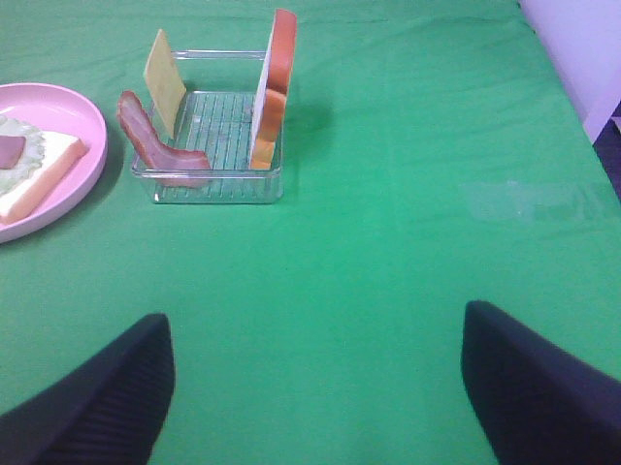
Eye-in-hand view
### How far does the surface at [608, 101] lie from the point of view of this shot?
About 63.1 centimeters.

### The surface at [187, 449] and the surface at [356, 86]: which is further from the camera?
The surface at [356, 86].

### Find the depth of the surface at [394, 298].
About 39.8 centimeters.

### Depth estimate for the surface at [28, 318], please.
About 38.3 centimeters.

### How much distance lies between the surface at [608, 101] and the surface at [252, 243], point to point?
About 50.9 centimeters.

### dist the surface at [394, 298] to the surface at [356, 86]?
About 28.7 centimeters.

